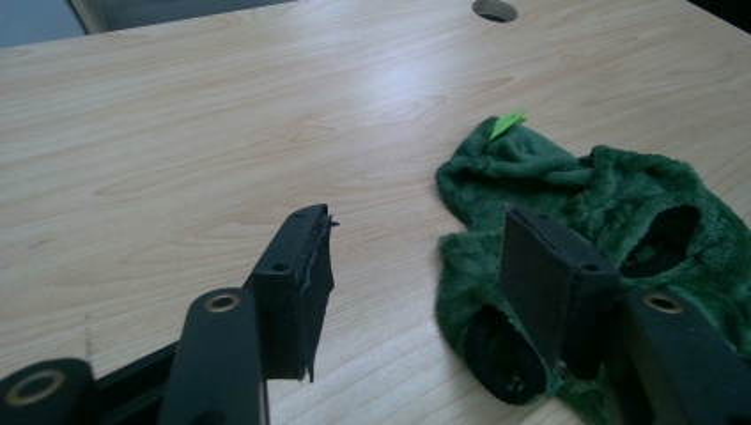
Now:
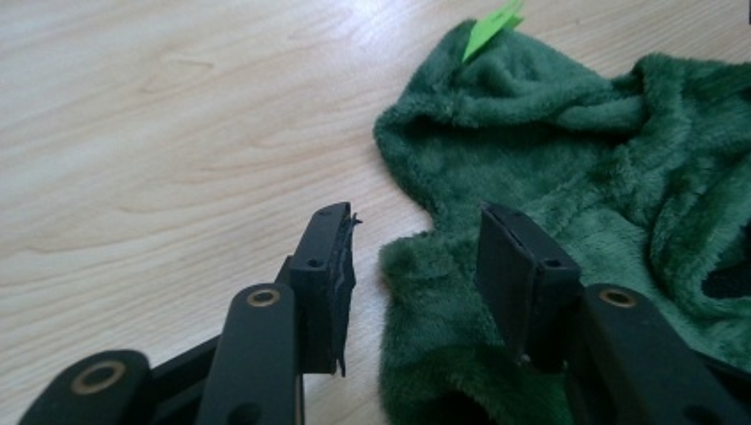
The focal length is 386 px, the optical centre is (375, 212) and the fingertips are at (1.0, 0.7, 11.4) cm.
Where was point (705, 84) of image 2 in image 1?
[626, 163]
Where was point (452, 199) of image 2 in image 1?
[480, 216]
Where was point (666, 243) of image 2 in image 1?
[603, 247]
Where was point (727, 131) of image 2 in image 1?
[636, 189]
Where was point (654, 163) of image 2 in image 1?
[598, 204]
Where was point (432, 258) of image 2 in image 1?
[469, 242]
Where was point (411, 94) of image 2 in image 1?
[459, 156]
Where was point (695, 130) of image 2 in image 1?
[619, 187]
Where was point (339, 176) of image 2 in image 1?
[411, 199]
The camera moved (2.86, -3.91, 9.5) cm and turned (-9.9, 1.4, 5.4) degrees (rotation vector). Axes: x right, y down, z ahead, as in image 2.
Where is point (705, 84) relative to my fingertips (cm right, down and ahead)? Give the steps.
In image 1: (626, 163)
Lens distortion: small
Without the rotation = (626, 163) rotated by (9.9, -1.4, -5.4) degrees = (614, 70)
Parallax in x = 614 - 705 = -91 px
Pixels from centre = 614 - 375 = 239 px
Depth = (focal length * move right - pixels from centre * move ahead) / parallax = (386 * 2.86 - 239 * 9.5) / (-91) = (1103.96 - 2270.5) / (-91) = -1166.54 / (-91) = 12.8 cm
Right of the camera ≈ 11.1 cm
Down from the camera ≈ -4.4 cm
From the fingertips = (right, down, depth) - fingertips = (11.1, -4.4, 12.8) - (1.0, 0.7, 11.4) = (10.1, -5.1, 1.4) cm
Between the fingers? no
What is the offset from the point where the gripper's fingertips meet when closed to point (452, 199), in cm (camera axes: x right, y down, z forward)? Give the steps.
In image 1: (480, 216)
Lens distortion: small
Without the rotation = (480, 216) rotated by (9.9, -1.4, -5.4) degrees = (468, 139)
Parallax in y = 139 - 199 = -60 px
Pixels from centre = 139 - 212 = -73 px
Depth = (focal length * move down - pixels from centre * move ahead) / parallax = (386 * (-3.91) - (-73) * 9.5) / (-60) = (-1509.26 - (-693.5)) / (-60) = -815.76 / (-60) = 13.6 cm
Right of the camera = (x - centre x) * depth / focal length = (452 - 375) * 13.6 / 386 = 2.7 cm
Down from the camera = (y - centre y) * depth / focal length = (199 - 212) * 13.6 / 386 = -0.5 cm
From the fingertips = (right, down, depth) - fingertips = (2.7, -0.5, 13.6) - (1.0, 0.7, 11.4) = (1.7, -1.2, 2.2) cm
Between the fingers? no
